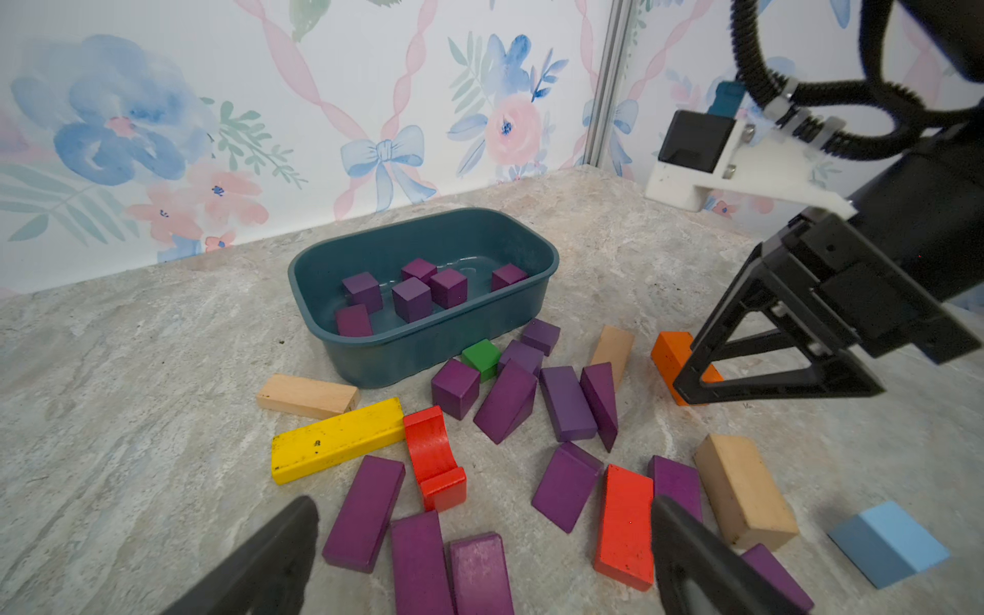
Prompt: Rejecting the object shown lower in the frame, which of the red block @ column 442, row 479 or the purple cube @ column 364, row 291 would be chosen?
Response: The purple cube

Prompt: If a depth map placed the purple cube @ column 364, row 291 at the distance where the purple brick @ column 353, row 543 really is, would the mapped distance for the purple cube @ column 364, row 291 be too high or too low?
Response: Too low

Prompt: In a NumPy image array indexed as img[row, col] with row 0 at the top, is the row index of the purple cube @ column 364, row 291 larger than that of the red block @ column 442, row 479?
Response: No

